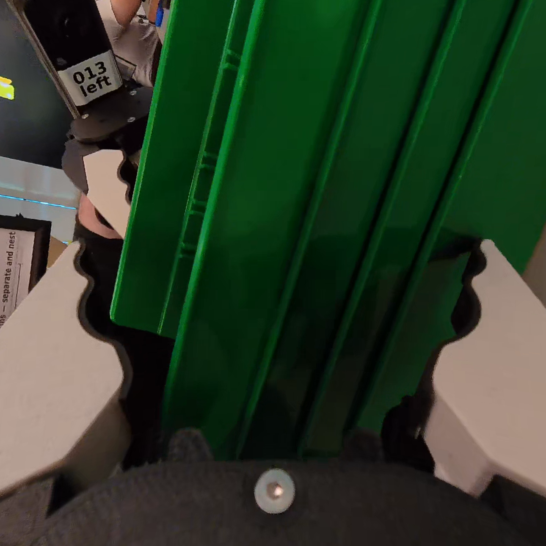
**Question:** How far does the camera sit from the surface at (x=141, y=260)?
**Answer:** approx. 0.187 m

**Question:** How far does the surface at (x=67, y=315) lie from the point of view of this shot?
**Answer:** approx. 0.087 m

**Question:** Please compare the surface at (x=513, y=105) and the surface at (x=128, y=240) and say which is nearer to the camera.
**Answer:** the surface at (x=513, y=105)

**Question:** How much distance separates the camera from the surface at (x=443, y=180)?
**Answer:** approx. 0.120 m

**Question:** the surface at (x=266, y=239) further than 0.2 m from cam
Reply YES or NO.
**Answer:** NO

